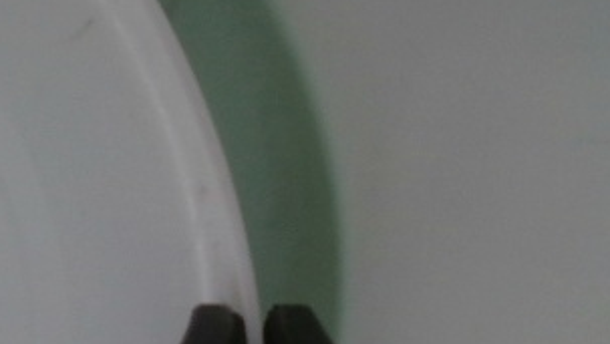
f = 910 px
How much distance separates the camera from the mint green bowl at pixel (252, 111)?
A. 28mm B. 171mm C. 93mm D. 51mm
B
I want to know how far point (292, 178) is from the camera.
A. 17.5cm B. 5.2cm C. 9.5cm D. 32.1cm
A
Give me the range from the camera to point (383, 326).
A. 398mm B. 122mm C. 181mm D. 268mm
C
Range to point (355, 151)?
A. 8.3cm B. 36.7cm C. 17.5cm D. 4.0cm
C
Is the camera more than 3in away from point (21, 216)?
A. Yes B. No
A
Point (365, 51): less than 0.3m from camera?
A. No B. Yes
B
